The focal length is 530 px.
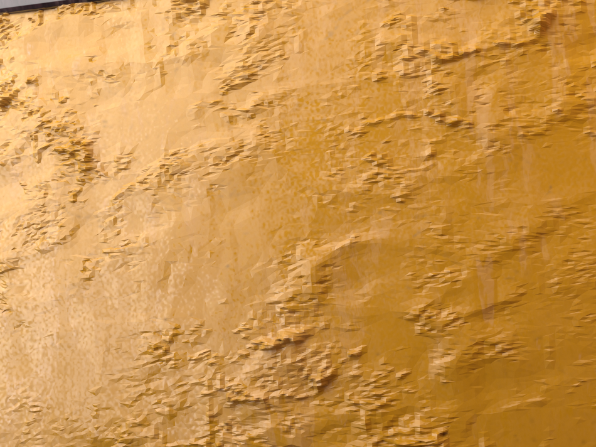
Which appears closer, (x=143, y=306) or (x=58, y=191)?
(x=143, y=306)

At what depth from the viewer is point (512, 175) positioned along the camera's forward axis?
0.90 meters

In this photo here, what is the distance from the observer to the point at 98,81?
46.4 inches

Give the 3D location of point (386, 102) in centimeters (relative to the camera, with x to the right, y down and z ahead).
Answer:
(16, -22, 99)

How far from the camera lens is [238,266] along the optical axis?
1.05 meters

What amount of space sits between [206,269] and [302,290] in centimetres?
19

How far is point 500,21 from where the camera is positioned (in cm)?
93

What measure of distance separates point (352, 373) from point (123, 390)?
44 centimetres

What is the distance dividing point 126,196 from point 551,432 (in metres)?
0.91

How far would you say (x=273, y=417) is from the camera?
1000 mm

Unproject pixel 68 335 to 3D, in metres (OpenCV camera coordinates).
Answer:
(-0.43, 0.22, 1.15)

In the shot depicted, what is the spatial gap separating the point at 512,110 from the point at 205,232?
61 centimetres

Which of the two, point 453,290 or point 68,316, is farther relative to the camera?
point 68,316

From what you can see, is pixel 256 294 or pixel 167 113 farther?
pixel 167 113

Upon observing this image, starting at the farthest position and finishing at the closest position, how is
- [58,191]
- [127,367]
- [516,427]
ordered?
[58,191]
[127,367]
[516,427]

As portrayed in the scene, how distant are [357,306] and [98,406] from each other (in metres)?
0.53

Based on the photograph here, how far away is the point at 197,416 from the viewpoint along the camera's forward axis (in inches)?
41.5

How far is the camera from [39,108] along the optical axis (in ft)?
3.97

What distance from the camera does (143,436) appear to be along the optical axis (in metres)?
1.08

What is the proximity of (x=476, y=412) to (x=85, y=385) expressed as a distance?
75 centimetres

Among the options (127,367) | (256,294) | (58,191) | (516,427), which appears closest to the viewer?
(516,427)

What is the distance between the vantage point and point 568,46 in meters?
0.89

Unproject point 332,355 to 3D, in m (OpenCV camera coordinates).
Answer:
(0.06, 0.24, 0.98)
